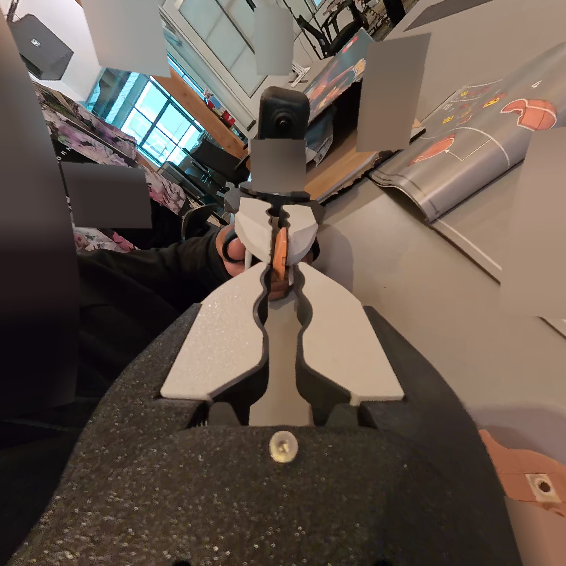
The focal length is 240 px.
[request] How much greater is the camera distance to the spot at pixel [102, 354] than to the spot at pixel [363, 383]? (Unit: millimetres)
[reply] around 213mm
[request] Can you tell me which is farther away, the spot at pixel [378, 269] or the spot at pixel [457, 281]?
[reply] the spot at pixel [378, 269]
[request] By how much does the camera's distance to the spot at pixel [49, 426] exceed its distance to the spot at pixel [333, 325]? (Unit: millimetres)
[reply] around 119mm
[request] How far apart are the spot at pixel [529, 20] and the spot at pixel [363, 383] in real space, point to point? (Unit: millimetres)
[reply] around 428mm
